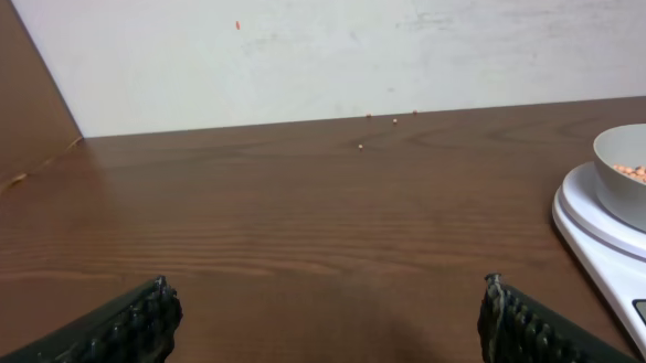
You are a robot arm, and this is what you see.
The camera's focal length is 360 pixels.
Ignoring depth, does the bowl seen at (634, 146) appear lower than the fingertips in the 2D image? No.
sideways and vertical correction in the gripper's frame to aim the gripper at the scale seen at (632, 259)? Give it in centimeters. Go 22.3 centimeters right and 9.9 centimeters down.
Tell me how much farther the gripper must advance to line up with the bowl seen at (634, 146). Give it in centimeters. 22.7 centimeters along the approach axis.
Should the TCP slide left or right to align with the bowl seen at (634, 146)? Right, judging by the image.
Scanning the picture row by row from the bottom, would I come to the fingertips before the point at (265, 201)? Yes.
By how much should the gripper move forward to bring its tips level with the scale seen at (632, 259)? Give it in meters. Around 0.139 meters forward.
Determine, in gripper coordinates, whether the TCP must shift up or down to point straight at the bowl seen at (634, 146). It's down in the gripper's frame.
